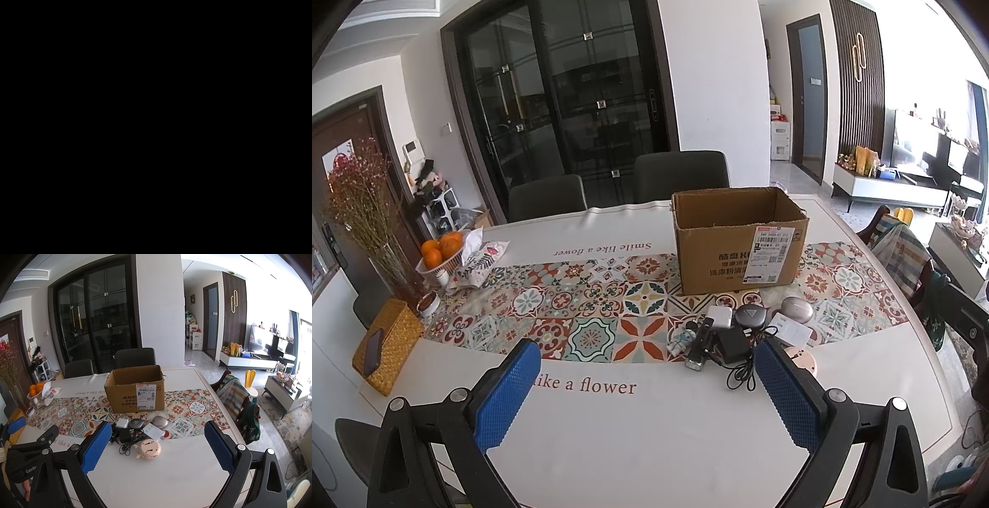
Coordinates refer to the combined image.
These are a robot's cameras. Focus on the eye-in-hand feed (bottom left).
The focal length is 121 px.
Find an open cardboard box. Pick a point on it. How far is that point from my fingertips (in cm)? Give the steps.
Where the fingertips would meet: pixel (159, 422), depth ≈ 12.9 cm
Open cardboard box: pixel (136, 391), depth ≈ 45.5 cm
Forward = object depth - fingertip depth = 45.5 - 12.9 = 32.6 cm
Right of the fingertips ≈ -8.2 cm
Down from the fingertips ≈ -2.7 cm
Distance = sqrt(forward^2 + right^2 + down^2) = sqrt(32.6^2 + (-8.2)^2 + (-2.7)^2) = 33.7 cm
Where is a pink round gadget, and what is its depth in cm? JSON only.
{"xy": [150, 450], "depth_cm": 33.3}
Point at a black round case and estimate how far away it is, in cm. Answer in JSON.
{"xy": [137, 423], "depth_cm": 43.6}
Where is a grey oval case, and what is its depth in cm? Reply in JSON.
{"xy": [160, 422], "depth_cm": 43.7}
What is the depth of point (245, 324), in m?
1.983
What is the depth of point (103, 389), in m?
0.695
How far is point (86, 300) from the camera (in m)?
1.178
